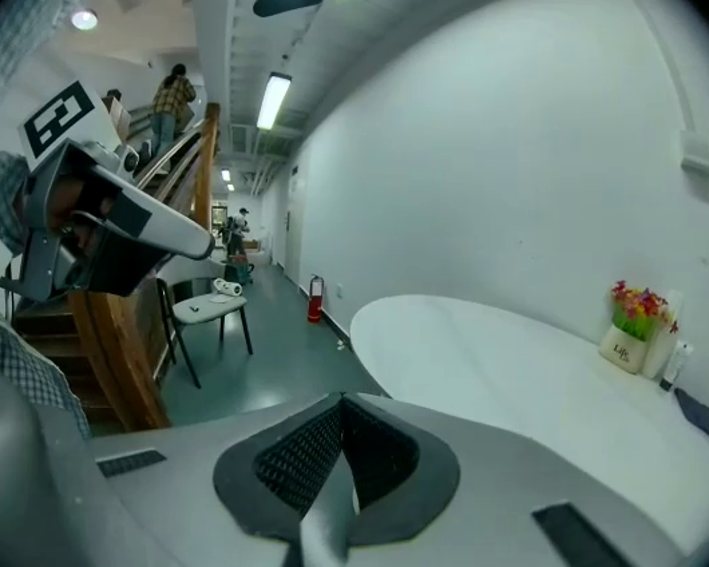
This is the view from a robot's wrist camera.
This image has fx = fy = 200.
(1) What's the z-distance of the surface at (500, 383) from the camera?
Options: 152.5 cm | 41.6 cm | 21.7 cm | 79.6 cm
Solution: 21.7 cm
(2) What is the distance between the camera and the surface at (158, 294)?
Options: 38.4 cm | 82.8 cm
Solution: 82.8 cm
(3) Compare the depth of the surface at (430, 281) and the surface at (486, 218); which is closer to the camera?
Options: the surface at (430, 281) | the surface at (486, 218)
Solution: the surface at (486, 218)
(4) What is the distance between the camera and the surface at (444, 368)?
Options: 13.7 cm | 24.5 cm
Solution: 24.5 cm
(5) Which one is more in the foreground, the surface at (238, 292) or the surface at (335, 194)?
Options: the surface at (335, 194) | the surface at (238, 292)
Solution: the surface at (238, 292)
(6) How far is the surface at (430, 281) away from the surface at (158, 294)?
Options: 14.3 cm | 138.9 cm | 65.1 cm | 30.5 cm
Solution: 138.9 cm
(7) What is the true 3D distance from the surface at (486, 218) to the surface at (238, 292)?
Options: 133.7 cm | 199.7 cm
Solution: 133.7 cm
